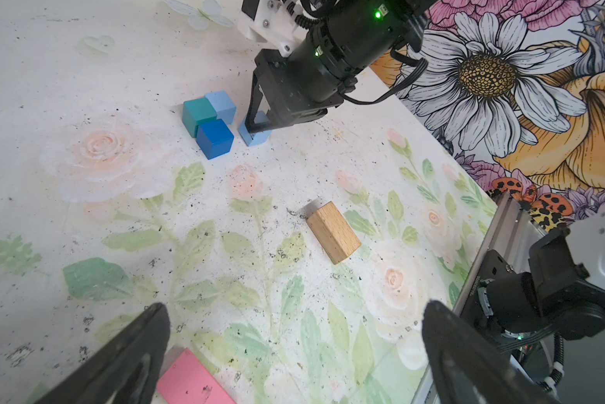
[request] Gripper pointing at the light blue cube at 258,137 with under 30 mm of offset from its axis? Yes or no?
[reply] No.
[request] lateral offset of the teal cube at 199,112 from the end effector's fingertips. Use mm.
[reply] Left: 113 mm.
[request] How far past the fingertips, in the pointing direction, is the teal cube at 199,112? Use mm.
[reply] 247 mm.
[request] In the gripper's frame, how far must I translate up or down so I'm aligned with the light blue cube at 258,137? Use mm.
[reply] Down: 35 mm.
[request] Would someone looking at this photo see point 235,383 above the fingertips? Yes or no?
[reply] No.
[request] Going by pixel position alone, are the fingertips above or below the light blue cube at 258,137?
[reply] Below.
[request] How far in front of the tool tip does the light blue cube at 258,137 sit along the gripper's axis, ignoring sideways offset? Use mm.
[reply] 270 mm.
